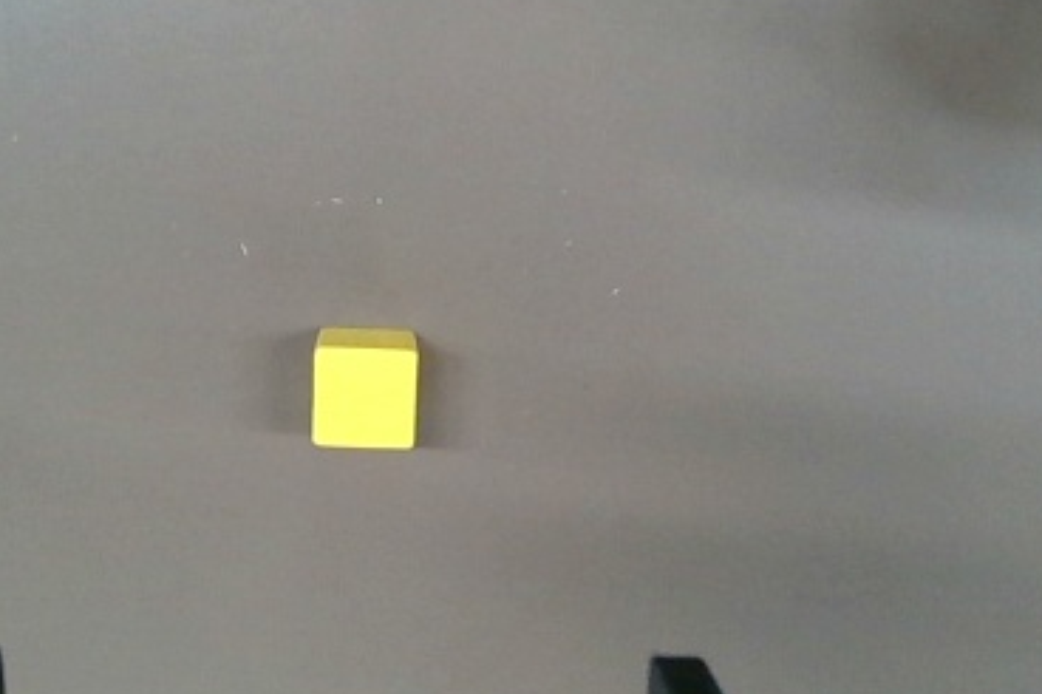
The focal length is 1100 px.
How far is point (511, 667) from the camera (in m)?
0.606
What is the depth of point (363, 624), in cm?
60.2
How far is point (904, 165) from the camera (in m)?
0.560
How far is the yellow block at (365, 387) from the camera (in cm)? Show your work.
Physical size ~ 5.7 cm
Edge pixels: (365, 330), (365, 446)
Size in pixels = 446 - 330 = 116 px
Distance = focal length * physical size / size in pixels = 1100 * 5.7 / 116 = 54.1 cm
